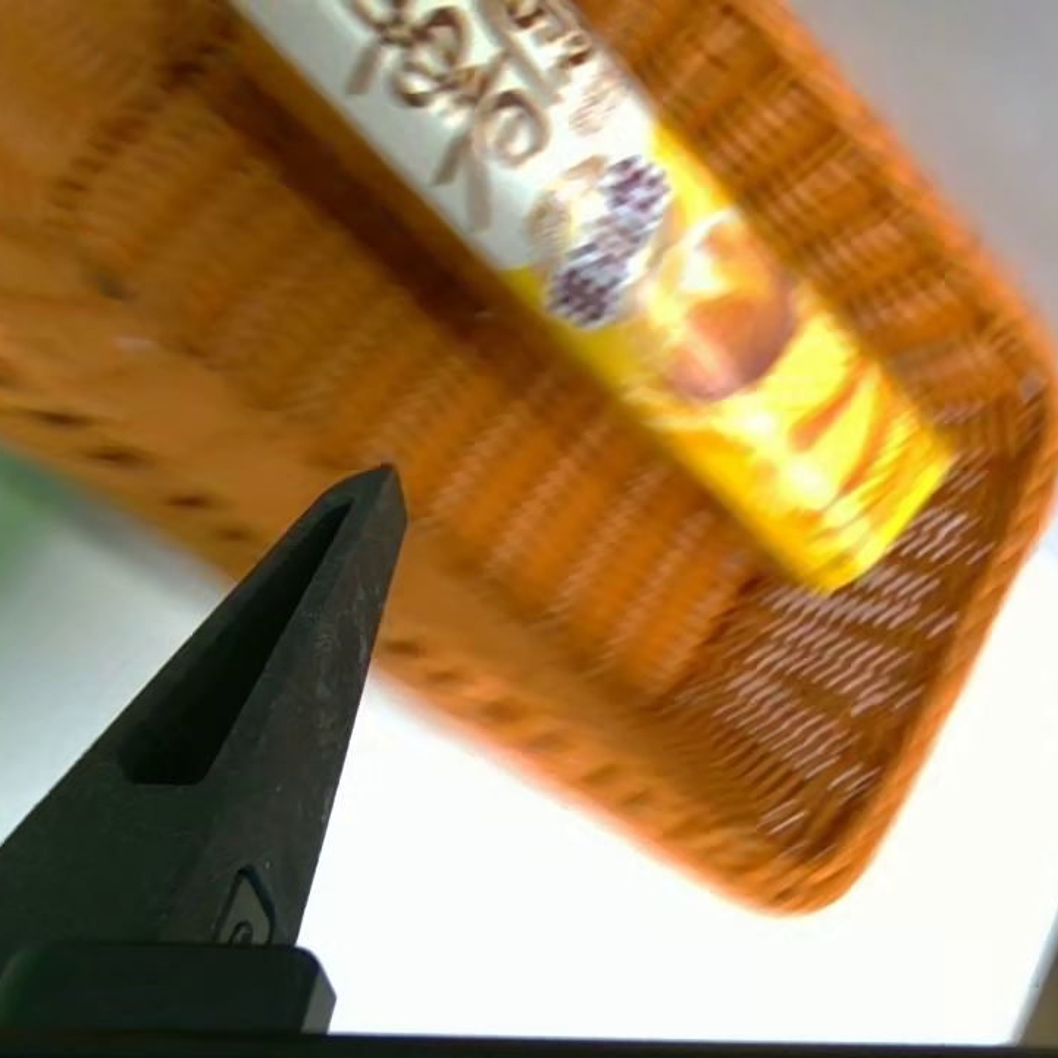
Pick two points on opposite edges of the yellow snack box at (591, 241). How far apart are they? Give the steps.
True size ≈ 5.6 cm
Edge pixels: (532, 305), (683, 144)
Size in the image = √((683 − 532)² + (305 − 144)²) = 221 px
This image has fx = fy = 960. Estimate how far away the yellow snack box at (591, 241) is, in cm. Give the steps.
Depth = focal length × true size / size in the image = 960 × 5.6 / 221 = 24.3 cm
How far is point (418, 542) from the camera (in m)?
0.269
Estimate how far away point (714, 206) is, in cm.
24.1
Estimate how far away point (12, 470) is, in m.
0.234
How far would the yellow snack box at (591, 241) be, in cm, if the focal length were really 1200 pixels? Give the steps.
Depth = focal length × true size / size in the image = 1200 × 5.6 / 221 = 30.4 cm
